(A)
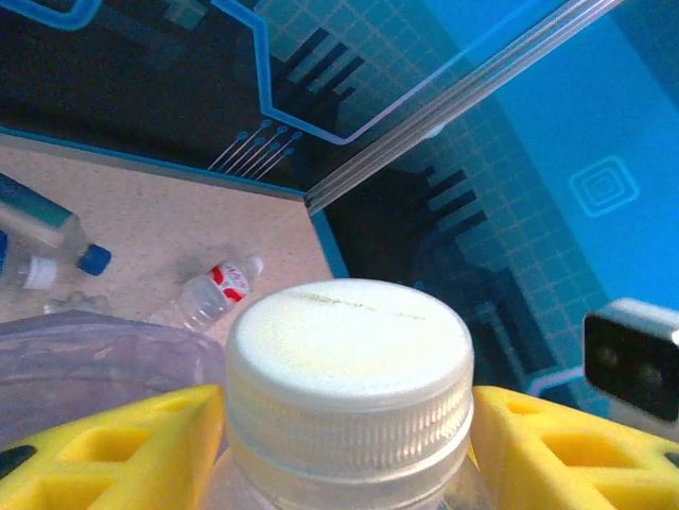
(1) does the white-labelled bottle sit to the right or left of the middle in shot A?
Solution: left
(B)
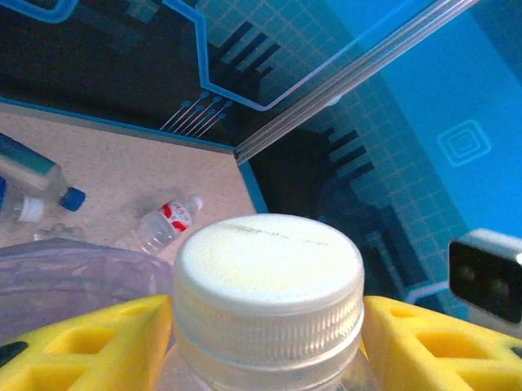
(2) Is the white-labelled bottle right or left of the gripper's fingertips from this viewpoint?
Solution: left
